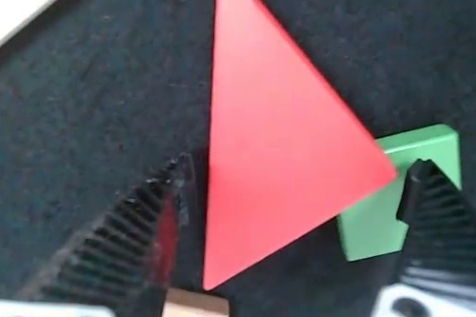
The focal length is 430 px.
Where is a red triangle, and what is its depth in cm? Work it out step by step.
Position in the image: (272, 147)
Edge pixels: (210, 124), (369, 131)
Apparent size = sqrt((369 - 210)**2 + (131 - 124)**2) = 159 px
Physical size ~ 4.2 cm
Distance = focal length * physical size / apparent size = 430 * 4.2 / 159 = 11.4 cm
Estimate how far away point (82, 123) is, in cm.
11.6
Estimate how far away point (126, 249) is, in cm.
9.1
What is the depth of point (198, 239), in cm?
13.3
